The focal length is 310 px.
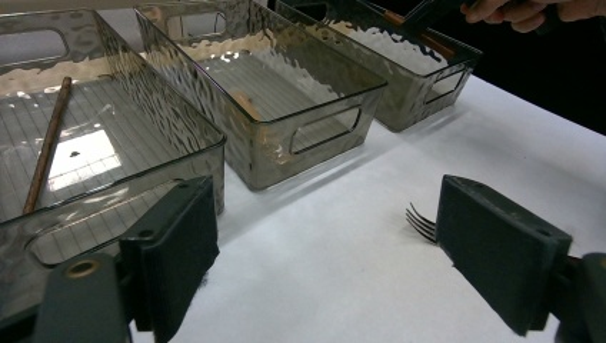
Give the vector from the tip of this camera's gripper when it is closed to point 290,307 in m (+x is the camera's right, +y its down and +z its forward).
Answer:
(-0.018, 0.084, 0.094)

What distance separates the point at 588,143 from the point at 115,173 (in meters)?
0.588

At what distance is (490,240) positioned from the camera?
76 mm

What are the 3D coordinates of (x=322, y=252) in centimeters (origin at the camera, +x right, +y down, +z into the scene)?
(1.5, 6.3, 24.3)

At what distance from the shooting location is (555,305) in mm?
64

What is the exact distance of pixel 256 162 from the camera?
0.251 meters

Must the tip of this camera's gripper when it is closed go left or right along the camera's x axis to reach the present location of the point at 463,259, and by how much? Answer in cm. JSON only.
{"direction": "right", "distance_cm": 3.6}

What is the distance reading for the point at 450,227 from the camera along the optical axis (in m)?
0.092

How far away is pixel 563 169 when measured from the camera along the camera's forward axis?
0.375 m

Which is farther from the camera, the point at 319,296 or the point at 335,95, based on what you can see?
the point at 335,95

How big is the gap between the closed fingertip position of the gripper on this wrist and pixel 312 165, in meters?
0.192

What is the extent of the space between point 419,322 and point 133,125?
1.016ft

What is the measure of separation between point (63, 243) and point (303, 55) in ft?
0.998

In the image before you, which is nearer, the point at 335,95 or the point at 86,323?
the point at 86,323

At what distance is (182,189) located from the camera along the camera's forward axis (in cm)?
8.9

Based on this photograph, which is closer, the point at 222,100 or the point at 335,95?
the point at 222,100

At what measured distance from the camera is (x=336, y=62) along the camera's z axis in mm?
341

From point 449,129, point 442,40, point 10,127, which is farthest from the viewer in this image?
point 442,40

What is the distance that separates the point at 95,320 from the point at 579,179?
0.481m

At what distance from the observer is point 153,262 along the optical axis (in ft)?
0.208

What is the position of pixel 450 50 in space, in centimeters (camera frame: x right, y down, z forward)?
(20.6, -16.9, 42.9)

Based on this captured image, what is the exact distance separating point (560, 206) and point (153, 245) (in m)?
0.399

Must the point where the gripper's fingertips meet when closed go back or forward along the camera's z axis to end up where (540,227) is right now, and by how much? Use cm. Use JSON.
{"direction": "back", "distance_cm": 4.7}

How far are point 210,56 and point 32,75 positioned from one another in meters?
0.203

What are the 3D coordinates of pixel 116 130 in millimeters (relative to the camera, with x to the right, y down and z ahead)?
(-183, -40, 303)

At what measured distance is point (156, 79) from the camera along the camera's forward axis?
0.846 feet

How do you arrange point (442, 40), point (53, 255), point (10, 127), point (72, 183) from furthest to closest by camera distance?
point (442, 40) > point (10, 127) > point (72, 183) > point (53, 255)
